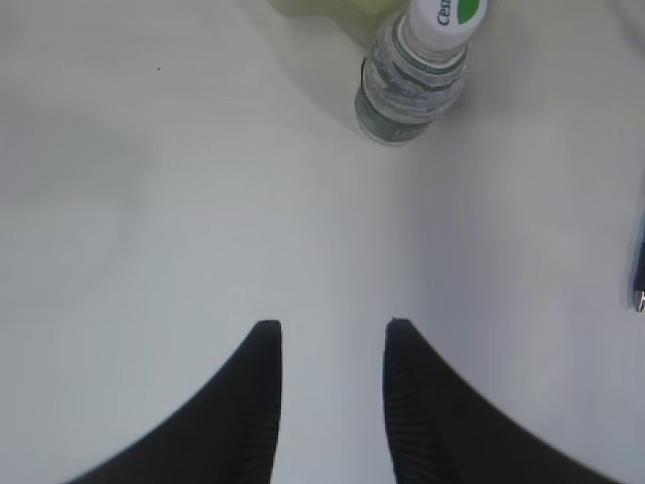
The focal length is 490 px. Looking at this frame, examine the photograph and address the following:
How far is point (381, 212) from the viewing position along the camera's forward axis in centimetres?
39.1

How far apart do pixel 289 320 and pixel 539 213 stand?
21.3 centimetres

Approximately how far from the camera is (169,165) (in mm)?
393

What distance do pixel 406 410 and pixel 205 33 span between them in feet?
1.224

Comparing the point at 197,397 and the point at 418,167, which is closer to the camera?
the point at 197,397

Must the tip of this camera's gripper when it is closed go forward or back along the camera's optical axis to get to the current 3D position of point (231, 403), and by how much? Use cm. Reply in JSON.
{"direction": "back", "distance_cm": 3.8}

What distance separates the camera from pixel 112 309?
390 mm

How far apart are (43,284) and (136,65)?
18.7cm

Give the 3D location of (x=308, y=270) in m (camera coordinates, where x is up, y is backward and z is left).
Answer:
(-0.036, -0.390, 0.011)

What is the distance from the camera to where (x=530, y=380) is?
386 millimetres

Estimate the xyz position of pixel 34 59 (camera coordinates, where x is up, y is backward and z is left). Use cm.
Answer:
(13.1, -39.7, 22.9)

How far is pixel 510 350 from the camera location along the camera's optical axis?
38.7 cm

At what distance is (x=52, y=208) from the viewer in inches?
15.48

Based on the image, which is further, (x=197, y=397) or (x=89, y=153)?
(x=89, y=153)

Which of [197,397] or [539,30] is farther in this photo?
[539,30]

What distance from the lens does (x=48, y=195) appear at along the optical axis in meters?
0.394

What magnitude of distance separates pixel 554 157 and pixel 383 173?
5.30 inches

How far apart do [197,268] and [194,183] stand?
0.222ft

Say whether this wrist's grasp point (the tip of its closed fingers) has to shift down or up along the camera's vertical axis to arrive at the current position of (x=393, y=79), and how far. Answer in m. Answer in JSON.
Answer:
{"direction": "up", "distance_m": 0.116}

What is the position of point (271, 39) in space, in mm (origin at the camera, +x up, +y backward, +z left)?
(148, -397, 41)

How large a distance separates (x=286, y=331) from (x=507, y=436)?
1.066ft

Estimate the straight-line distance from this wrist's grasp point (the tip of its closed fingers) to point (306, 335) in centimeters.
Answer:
27.3

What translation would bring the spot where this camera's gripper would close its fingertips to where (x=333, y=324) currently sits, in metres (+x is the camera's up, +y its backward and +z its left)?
(-0.042, -0.268, -0.005)

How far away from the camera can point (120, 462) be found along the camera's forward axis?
0.066 m

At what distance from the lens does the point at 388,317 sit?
0.388m
